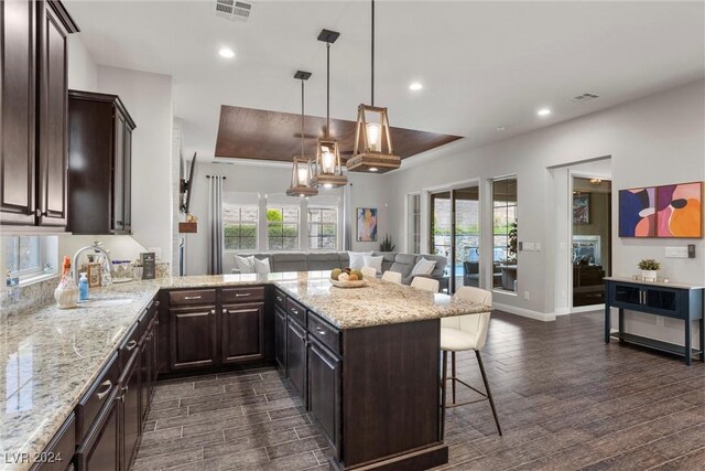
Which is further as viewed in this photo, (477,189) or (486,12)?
(477,189)

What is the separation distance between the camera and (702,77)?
388 cm

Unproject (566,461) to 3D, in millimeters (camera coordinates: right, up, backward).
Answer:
(1248, -1316, -2189)

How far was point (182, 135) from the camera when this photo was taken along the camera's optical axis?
5.83 m

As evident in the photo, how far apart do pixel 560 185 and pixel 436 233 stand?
9.55ft

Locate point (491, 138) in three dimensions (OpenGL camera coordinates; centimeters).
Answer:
(235, 164, -634)

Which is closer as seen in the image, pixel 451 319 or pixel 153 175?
pixel 451 319

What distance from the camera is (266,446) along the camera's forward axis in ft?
7.78

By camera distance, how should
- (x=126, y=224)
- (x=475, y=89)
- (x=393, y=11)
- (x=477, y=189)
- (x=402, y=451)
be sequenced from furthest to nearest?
(x=477, y=189), (x=475, y=89), (x=126, y=224), (x=393, y=11), (x=402, y=451)

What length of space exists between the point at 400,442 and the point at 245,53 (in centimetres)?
331

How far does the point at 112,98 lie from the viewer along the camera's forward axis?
2791 millimetres

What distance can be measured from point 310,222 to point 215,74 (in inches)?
224

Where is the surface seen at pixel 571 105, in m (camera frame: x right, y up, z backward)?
(2.74, 1.63, -4.70)

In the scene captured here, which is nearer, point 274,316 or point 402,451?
point 402,451

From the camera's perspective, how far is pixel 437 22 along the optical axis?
290 centimetres

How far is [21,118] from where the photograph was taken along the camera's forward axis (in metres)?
1.41

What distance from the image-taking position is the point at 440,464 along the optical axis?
216cm

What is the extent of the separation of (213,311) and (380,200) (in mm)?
7016

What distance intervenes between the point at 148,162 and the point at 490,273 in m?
5.65

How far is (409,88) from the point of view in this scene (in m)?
4.22

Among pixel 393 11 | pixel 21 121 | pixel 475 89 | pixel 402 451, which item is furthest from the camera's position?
pixel 475 89

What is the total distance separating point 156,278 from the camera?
3725 millimetres

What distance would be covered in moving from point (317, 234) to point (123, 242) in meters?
5.94
